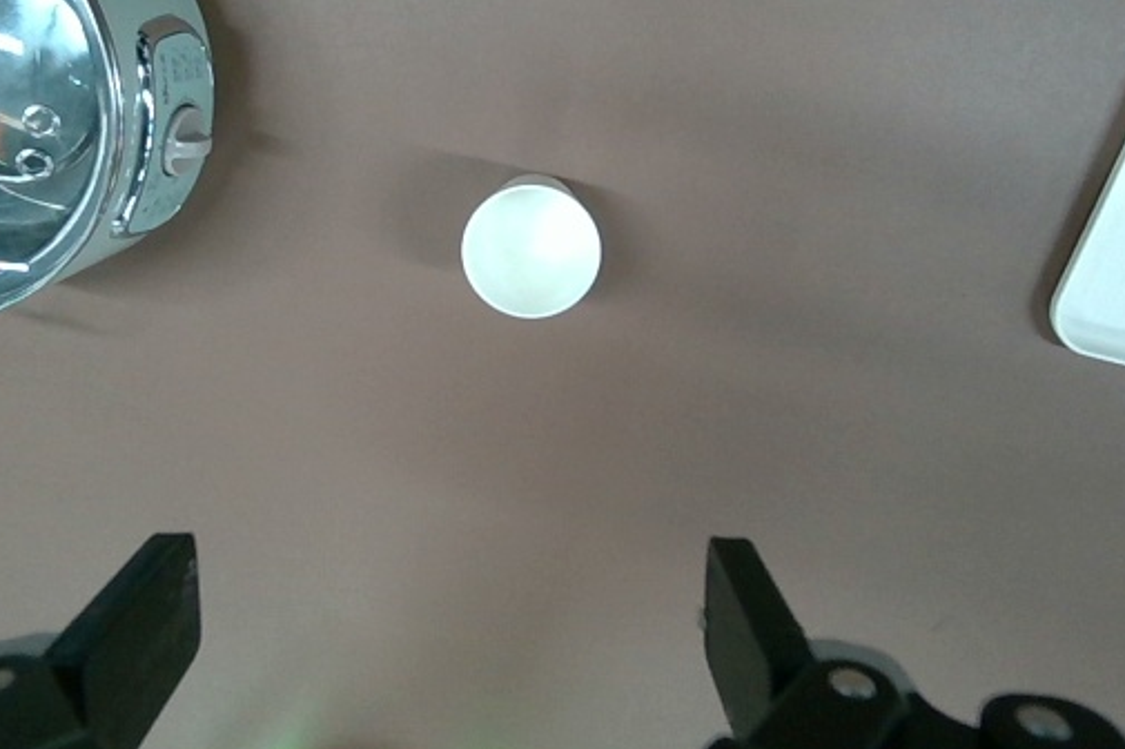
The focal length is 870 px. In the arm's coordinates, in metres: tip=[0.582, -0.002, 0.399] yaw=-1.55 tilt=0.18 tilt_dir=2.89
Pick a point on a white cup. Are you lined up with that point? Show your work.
White cup: at (531, 248)
Where the gripper would land: (515, 217)
Gap right in the image ≈ 0.009 m
Gap up in the image ≈ -0.017 m
Image right, in the arm's axes = (cos(yaw), sin(yaw)) = (cos(-1.55), sin(-1.55)) = (0.021, -1.000)
Image up, in the arm's axes = (-sin(yaw), cos(yaw)) = (1.000, 0.021)
Move = gap right × image right + gap up × image up = 0.009 × (0.021, -1.000) + (-0.017) × (1.000, 0.021) = (-0.017, -0.009) m
Target = tip + move = (0.582, -0.002) + (-0.017, -0.009) = (0.565, -0.011) m
Distance to move = √((-0.017)² + (-0.009)²) = 0.019 m
Lined up (within 0.02 m)? 0.019 < 0.02, so yes
